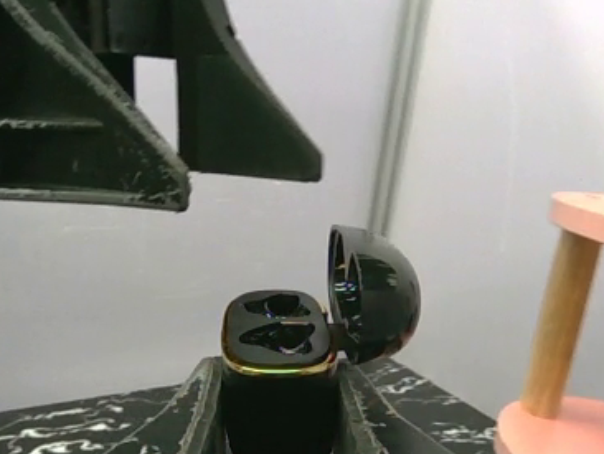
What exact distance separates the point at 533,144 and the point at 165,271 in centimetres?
50.6

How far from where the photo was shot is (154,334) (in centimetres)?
88.3

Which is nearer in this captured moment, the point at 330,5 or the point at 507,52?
the point at 507,52

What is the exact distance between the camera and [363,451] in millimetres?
90

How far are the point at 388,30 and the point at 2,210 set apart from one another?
59.8cm

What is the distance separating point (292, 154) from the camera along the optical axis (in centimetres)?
27.9

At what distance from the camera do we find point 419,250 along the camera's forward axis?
100.5cm

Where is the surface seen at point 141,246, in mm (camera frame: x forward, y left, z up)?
(847, 211, -27)

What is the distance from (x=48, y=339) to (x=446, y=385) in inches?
22.64

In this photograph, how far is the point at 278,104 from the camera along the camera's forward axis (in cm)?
28.2

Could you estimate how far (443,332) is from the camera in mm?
972

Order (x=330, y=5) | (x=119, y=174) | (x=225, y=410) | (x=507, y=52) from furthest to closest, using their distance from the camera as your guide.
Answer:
(x=330, y=5)
(x=507, y=52)
(x=119, y=174)
(x=225, y=410)

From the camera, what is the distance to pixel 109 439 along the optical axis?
714mm

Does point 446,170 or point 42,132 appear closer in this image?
point 42,132

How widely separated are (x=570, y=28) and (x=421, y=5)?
249mm

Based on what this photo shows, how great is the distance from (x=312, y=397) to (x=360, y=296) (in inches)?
1.04

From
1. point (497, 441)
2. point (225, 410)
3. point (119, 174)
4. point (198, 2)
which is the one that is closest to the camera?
point (225, 410)

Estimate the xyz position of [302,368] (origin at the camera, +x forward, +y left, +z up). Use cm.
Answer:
(11.9, 0.0, -2.6)

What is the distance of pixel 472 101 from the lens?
913mm

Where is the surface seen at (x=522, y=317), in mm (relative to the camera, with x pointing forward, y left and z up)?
(853, -292, -121)

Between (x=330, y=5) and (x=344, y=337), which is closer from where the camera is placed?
(x=344, y=337)

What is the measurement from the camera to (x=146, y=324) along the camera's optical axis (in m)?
0.874

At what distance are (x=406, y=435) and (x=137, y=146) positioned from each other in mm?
132
